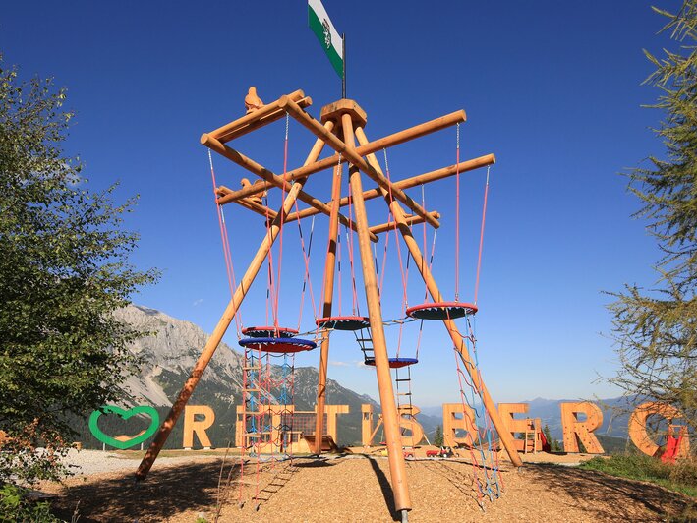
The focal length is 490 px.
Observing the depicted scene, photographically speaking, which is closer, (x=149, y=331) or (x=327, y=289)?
(x=149, y=331)

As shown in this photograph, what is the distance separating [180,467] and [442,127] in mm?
12200

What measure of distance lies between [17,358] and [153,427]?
15.1 metres

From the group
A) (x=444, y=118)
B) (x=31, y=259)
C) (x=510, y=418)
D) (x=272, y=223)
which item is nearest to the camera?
(x=31, y=259)

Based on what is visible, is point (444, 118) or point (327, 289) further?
point (327, 289)

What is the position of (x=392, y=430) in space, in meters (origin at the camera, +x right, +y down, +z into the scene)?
(0.76, 2.92, 8.49)

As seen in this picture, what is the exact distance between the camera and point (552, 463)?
1493 centimetres

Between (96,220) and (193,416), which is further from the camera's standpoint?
(193,416)

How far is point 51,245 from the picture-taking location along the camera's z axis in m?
7.94

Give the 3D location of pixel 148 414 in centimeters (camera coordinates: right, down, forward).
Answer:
(-846, 647, 2051)

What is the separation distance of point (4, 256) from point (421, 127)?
25.8 ft

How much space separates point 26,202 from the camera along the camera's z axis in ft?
27.3

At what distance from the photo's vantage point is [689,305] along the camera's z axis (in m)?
6.96

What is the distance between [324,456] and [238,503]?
221 inches

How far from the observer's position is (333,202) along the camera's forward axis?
13.7m

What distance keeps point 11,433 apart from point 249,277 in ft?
19.1

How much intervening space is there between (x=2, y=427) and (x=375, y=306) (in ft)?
20.6

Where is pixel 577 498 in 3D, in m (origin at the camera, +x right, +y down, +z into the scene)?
(4.38, 4.55, 9.45)

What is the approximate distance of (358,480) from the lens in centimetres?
1081

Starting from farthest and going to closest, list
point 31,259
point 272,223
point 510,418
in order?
point 510,418, point 272,223, point 31,259

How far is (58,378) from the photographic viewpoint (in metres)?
7.02

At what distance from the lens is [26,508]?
639 centimetres

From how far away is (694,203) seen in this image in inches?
287
